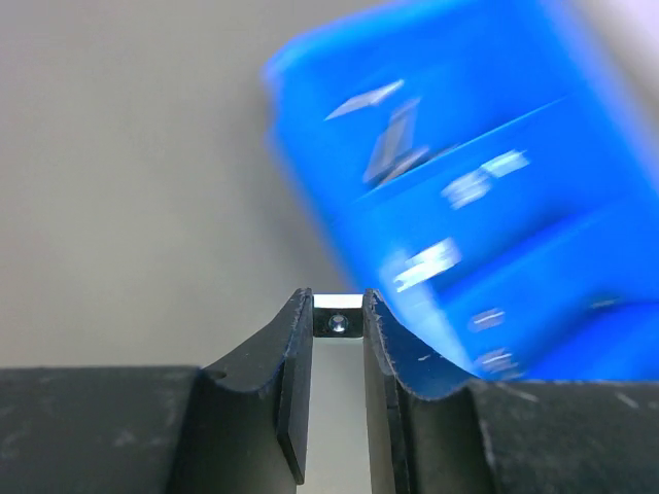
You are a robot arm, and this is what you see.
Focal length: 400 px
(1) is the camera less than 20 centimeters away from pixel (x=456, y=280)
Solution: No.
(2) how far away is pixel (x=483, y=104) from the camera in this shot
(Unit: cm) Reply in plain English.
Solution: Pixel (x=483, y=104) lies at roughly 33.0 centimeters from the camera.
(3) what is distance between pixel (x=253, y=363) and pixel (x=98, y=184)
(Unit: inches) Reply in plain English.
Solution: As the crow flies, pixel (x=253, y=363) to pixel (x=98, y=184) is 9.2 inches.
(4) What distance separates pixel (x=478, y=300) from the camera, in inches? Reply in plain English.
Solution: Along the camera's viewing axis, pixel (x=478, y=300) is 11.7 inches out.
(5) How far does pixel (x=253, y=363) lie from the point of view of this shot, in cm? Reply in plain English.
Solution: Looking through the camera, pixel (x=253, y=363) is about 8.1 centimeters away.
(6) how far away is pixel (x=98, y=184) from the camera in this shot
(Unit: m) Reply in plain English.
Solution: Relative to the camera, pixel (x=98, y=184) sits at a depth of 0.259 meters.
